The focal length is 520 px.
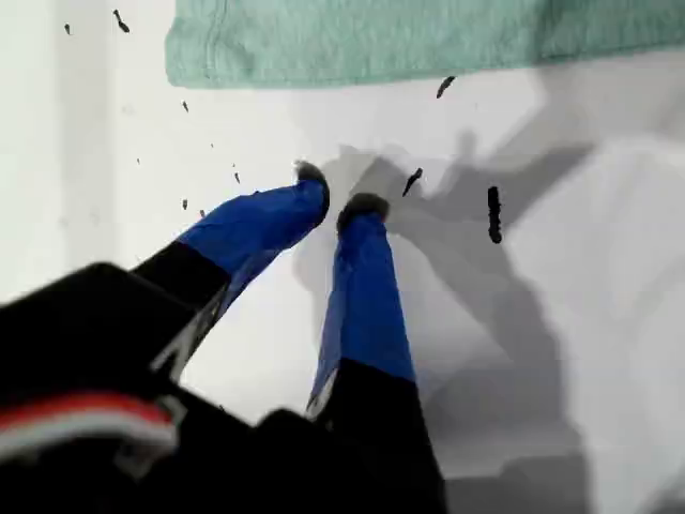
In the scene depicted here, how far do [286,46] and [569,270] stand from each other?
0.358ft

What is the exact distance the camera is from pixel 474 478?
0.191m

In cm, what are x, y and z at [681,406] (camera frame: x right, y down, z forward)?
(9.8, 4.3, 15.2)

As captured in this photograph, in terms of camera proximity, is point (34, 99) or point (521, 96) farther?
point (34, 99)

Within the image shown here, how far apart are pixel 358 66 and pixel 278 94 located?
3.1cm

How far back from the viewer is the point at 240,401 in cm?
22.9

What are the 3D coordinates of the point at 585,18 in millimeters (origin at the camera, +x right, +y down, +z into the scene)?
(60, -58, 129)

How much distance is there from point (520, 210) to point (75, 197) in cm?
18.3

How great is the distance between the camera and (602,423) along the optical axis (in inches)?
6.44

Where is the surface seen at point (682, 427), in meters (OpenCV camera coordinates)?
(0.099, 0.049, 0.153)

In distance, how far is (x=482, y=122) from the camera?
0.151 meters

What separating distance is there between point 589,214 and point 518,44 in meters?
0.050

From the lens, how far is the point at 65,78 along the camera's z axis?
0.696 feet

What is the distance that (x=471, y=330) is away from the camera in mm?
173

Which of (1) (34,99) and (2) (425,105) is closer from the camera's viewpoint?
(2) (425,105)

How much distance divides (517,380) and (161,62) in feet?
0.541

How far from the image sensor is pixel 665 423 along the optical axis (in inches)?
6.10

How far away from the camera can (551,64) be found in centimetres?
13.9

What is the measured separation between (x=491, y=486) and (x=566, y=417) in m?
0.041

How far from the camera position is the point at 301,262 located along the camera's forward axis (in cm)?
19.4

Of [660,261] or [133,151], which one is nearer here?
[660,261]
